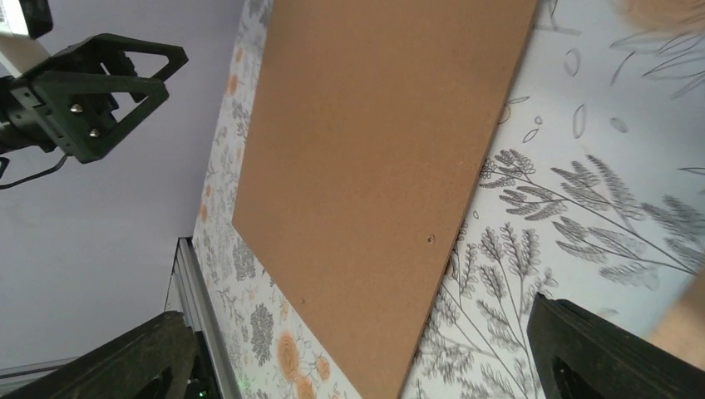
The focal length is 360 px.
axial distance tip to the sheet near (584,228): 4.9 cm.
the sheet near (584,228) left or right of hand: Right.
